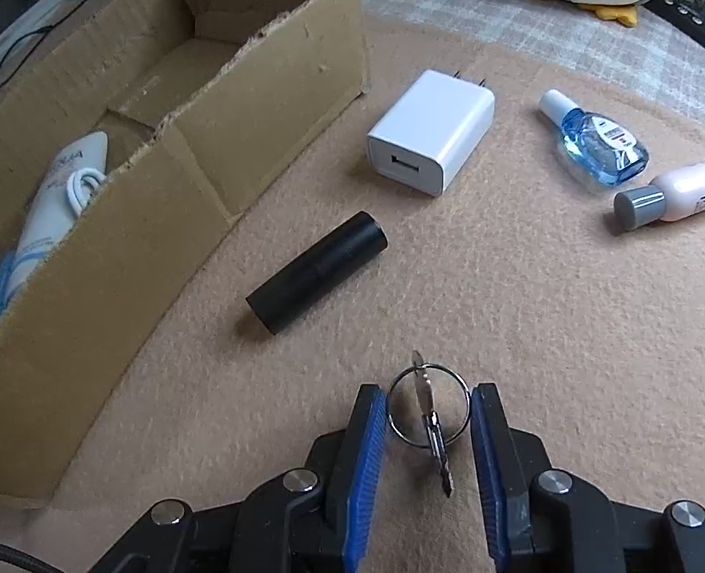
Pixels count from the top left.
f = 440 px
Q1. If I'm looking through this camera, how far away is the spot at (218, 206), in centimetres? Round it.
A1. 16 cm

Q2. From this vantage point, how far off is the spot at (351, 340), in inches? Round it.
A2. 6 in

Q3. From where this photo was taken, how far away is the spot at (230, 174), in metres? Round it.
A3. 0.16 m

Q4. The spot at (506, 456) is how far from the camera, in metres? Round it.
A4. 0.08 m

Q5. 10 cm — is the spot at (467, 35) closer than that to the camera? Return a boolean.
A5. false

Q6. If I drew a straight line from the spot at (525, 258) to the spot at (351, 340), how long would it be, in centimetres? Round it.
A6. 7 cm

